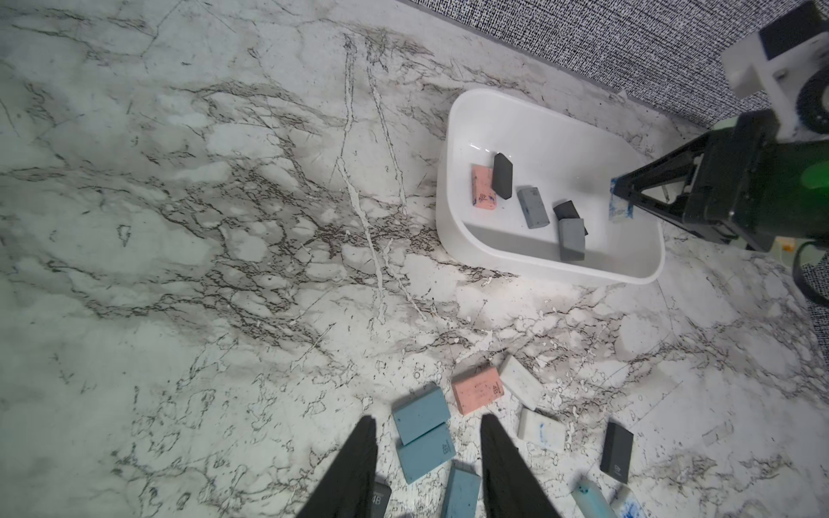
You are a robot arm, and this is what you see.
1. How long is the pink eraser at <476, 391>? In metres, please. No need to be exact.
0.04 metres
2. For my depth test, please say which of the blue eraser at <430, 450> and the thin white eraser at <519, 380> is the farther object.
The thin white eraser
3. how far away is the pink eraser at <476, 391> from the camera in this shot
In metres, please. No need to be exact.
0.25 metres
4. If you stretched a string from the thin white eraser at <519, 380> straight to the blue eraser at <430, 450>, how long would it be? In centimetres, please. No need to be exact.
10 centimetres
